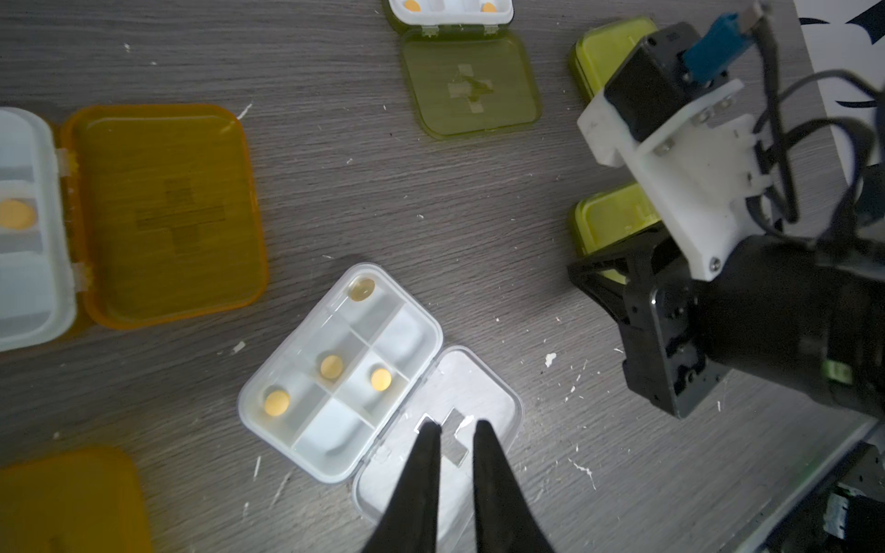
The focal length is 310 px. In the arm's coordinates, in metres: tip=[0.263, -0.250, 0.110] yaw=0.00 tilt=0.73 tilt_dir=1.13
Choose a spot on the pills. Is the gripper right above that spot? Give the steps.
Pills: pixel (380, 378)
Spot straight below the gripper: (394, 388)
Offset right in the image: about -0.007 m
Offset up in the image: about 0.005 m
Image right, in the arm's axes = (cos(yaw), sin(yaw)) = (cos(0.00), sin(0.00)) = (1.000, 0.000)
Image up, in the arm's axes = (-sin(yaw), cos(yaw)) = (0.000, 1.000)
Move = offset right * image right + offset up * image up = -0.007 * (1.000, 0.000) + 0.005 * (0.000, 1.000) = (-0.007, 0.005) m
Target = tip + move = (0.263, -0.250) + (-0.007, 0.005) = (0.256, -0.245) m
Distance to move = sqrt((-0.007)^2 + 0.005^2) = 0.009 m
Lined up (within 0.02 m)? 0.009 < 0.02, so yes
